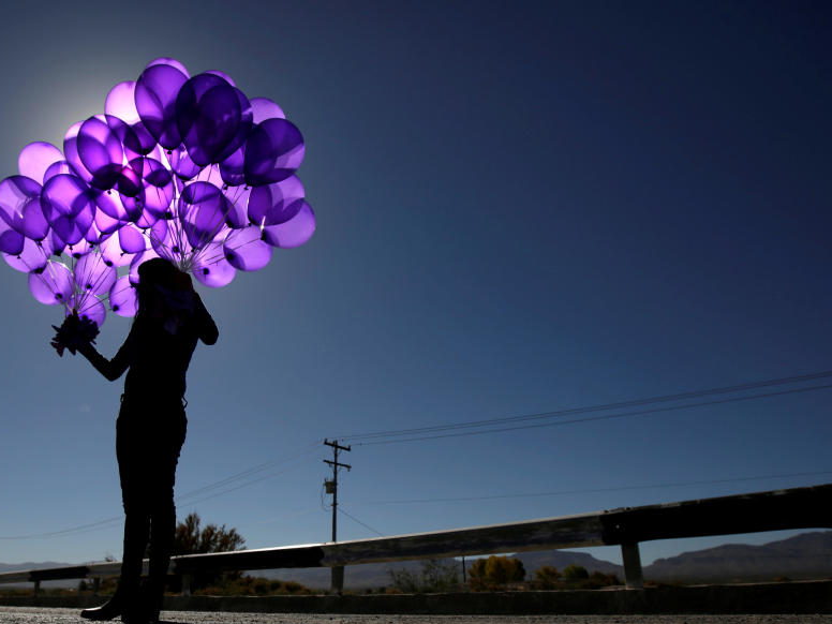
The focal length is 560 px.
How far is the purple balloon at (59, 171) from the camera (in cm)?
454.7
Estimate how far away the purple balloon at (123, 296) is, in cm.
489.8
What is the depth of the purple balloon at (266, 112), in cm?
437.1
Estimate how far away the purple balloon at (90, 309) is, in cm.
471.5
